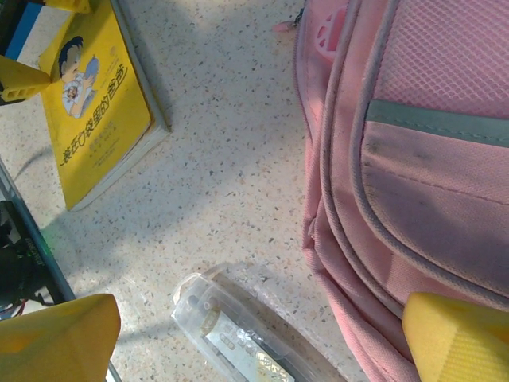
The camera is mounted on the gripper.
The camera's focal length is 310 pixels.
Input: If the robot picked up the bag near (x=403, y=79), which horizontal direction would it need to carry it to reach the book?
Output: left
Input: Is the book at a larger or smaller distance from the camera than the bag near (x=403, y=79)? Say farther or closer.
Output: farther
